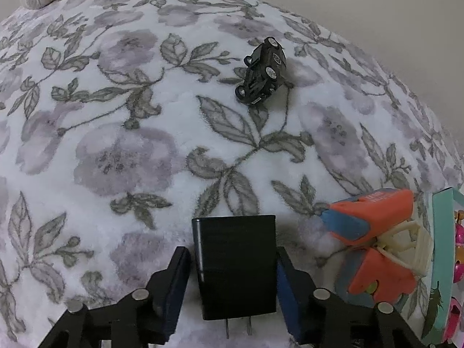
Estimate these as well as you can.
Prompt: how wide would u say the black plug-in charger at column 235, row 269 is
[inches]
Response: I'd put it at 1.5in.

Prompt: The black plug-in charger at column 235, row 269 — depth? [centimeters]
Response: It's 10.3cm away.

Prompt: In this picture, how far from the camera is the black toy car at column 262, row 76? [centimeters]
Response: 13.9cm or so.

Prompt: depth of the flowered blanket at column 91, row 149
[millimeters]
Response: Approximately 133mm.

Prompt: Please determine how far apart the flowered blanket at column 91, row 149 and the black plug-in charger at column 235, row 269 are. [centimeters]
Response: I get 12.4cm.

